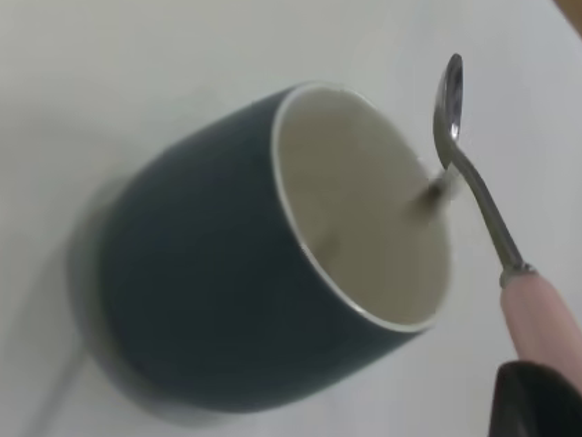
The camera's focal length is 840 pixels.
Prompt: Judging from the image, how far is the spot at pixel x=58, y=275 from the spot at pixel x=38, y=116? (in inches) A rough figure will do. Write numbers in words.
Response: Two inches.

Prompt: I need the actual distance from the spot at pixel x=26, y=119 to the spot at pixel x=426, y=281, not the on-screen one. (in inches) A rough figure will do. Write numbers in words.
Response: Six inches.

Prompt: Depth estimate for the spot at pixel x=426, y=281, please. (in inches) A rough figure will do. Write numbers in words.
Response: Ten inches.

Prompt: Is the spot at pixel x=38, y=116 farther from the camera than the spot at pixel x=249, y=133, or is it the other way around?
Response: The spot at pixel x=38, y=116.

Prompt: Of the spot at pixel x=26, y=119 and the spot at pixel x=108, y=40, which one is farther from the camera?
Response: The spot at pixel x=108, y=40.

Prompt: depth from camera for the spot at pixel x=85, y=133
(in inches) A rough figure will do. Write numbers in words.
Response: Twelve inches.

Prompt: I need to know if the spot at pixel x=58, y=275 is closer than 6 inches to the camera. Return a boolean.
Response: False

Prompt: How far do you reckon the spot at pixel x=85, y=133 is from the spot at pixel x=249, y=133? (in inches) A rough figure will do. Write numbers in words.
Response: Four inches.

